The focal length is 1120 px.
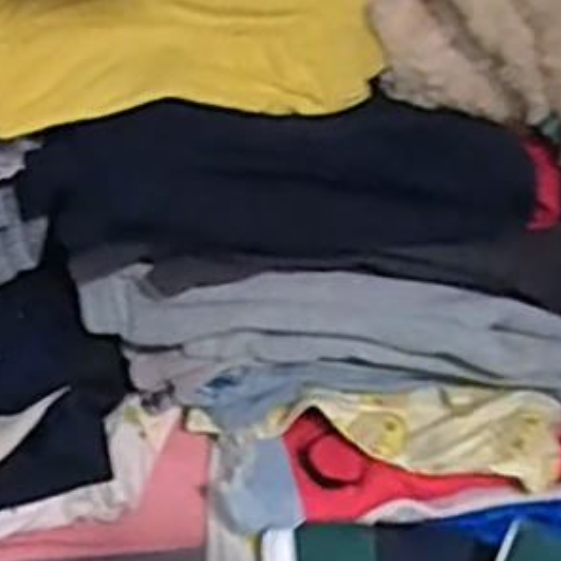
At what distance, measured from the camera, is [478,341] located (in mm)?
712

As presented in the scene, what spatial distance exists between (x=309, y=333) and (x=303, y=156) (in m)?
0.151

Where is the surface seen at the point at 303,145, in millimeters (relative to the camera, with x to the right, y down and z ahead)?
(13, -79, 655)

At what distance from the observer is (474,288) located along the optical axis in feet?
2.358

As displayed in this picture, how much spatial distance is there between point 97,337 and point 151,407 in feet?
0.229

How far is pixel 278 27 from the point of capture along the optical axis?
702mm

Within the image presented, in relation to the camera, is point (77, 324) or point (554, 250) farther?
point (77, 324)

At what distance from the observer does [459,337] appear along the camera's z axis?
27.99 inches

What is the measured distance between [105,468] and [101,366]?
7.3 centimetres

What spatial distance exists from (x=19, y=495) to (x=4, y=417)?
0.054m

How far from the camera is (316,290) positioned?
2.402ft

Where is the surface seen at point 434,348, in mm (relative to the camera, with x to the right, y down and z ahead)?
(97, 42, 718)

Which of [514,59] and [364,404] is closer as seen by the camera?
[514,59]

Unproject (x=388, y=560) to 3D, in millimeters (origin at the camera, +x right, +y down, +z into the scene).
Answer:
(28, 73, 306)

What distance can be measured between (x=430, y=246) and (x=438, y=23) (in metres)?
0.152

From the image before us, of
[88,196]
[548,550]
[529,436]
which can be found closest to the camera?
[548,550]

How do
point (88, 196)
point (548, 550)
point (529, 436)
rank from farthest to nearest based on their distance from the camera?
point (529, 436) → point (88, 196) → point (548, 550)

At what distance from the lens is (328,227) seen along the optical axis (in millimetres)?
685

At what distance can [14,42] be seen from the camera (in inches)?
26.79

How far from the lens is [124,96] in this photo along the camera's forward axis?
25.88 inches

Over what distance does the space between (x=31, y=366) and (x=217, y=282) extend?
153mm

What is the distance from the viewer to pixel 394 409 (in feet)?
2.630
